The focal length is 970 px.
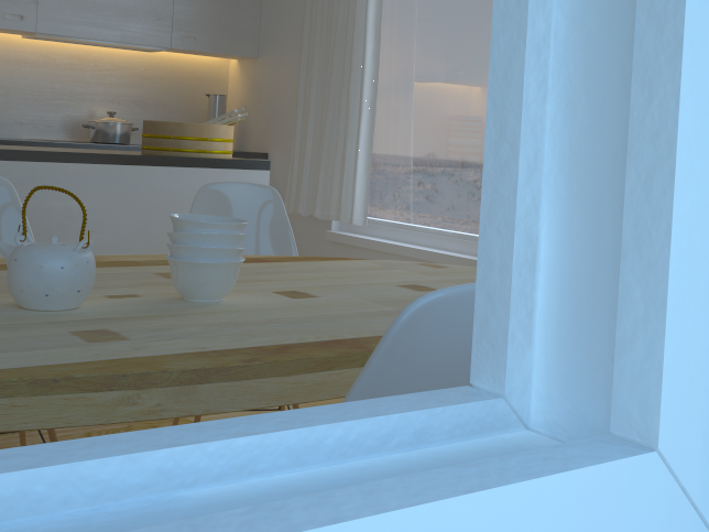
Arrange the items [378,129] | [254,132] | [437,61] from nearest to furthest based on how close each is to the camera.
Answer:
[437,61] → [378,129] → [254,132]

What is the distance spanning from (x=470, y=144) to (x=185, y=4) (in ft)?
7.23

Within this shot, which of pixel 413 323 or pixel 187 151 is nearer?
pixel 413 323

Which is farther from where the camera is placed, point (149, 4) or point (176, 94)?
point (176, 94)

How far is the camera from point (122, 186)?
12.1ft

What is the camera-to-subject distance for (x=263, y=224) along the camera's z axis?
3.12 meters

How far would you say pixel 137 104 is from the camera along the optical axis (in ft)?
20.2

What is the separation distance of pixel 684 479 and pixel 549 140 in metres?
0.07

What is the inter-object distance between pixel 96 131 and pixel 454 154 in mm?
2289

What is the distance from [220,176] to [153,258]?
1.48 m

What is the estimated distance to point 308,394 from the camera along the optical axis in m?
1.47

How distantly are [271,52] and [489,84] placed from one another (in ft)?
19.6

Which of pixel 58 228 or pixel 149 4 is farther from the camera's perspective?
pixel 149 4

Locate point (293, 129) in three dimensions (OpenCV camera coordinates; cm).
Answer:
(-37, -82, 584)

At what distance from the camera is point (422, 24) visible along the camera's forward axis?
4958mm

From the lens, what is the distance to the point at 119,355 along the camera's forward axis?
1416 mm

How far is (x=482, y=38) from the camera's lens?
4.59 metres

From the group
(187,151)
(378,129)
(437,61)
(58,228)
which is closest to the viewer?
(58,228)

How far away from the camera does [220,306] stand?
1.85m

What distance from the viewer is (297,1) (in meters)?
5.77

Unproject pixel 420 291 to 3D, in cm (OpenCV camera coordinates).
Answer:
(15, 6, 217)

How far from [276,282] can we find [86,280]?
55 cm

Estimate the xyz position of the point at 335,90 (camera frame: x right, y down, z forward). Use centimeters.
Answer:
(-11, -96, 528)
